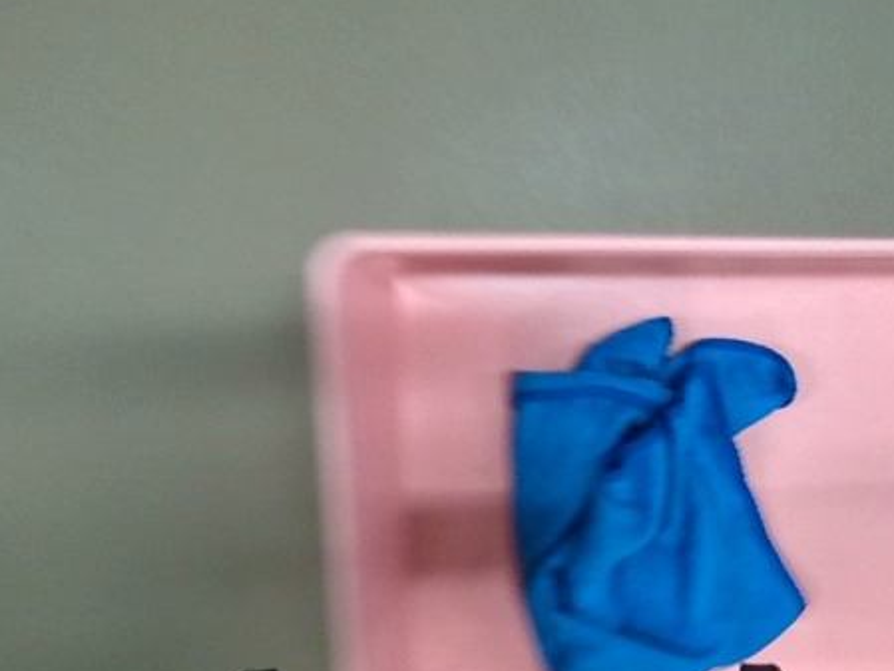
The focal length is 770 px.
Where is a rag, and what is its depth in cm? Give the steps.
Position in the image: (648, 534)
Opposite edges: (514, 524), (758, 513)
Size in the image = √((758 − 514)² + (524 − 513)²) = 244 px
Physical size ≈ 11.0 cm
Depth = focal length × physical size / size in the image = 770 × 11.0 / 244 = 34.7 cm
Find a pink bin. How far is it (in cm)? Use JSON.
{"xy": [339, 516], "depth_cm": 25.2}
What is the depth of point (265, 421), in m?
0.339
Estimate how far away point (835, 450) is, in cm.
35.8
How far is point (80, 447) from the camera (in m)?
0.335
